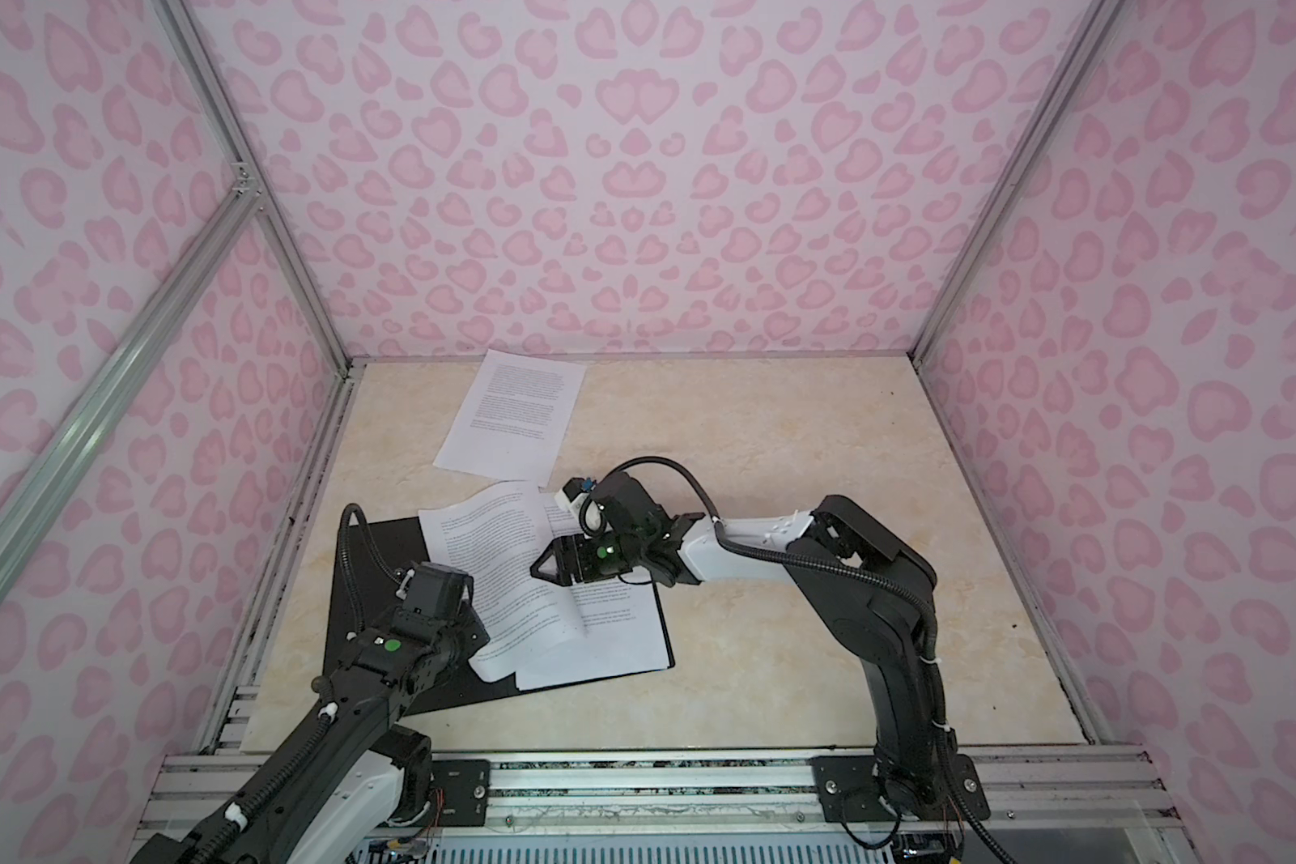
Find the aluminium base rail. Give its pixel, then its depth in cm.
(531, 793), 76.3 cm
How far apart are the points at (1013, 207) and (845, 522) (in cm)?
75.0
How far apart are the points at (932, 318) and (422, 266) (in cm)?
98.6
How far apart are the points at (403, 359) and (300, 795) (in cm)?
90.5
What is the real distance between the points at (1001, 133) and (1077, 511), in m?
0.58
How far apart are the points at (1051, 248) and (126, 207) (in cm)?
127.4
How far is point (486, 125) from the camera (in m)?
0.92
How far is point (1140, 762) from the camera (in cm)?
77.6
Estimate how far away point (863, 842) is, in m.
0.70
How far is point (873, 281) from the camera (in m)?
1.14
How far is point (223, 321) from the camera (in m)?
0.91
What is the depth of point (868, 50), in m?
0.84
